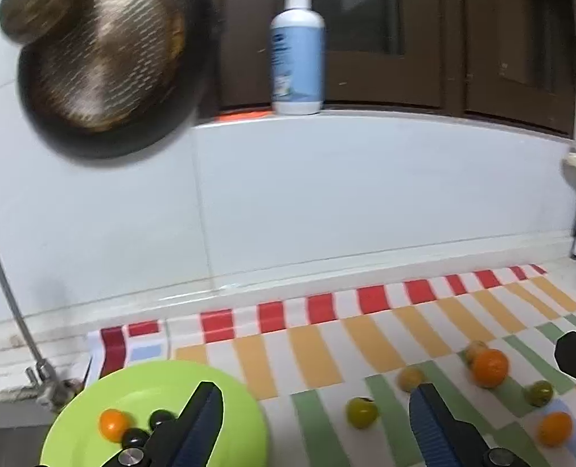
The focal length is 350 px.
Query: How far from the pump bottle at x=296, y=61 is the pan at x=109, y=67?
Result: About 20.2 cm
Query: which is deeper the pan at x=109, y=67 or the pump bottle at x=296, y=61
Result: The pump bottle
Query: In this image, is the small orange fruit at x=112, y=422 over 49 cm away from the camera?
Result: No
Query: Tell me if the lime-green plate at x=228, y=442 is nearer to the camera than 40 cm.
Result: Yes
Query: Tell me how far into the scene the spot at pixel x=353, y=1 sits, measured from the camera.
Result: About 42.4 cm
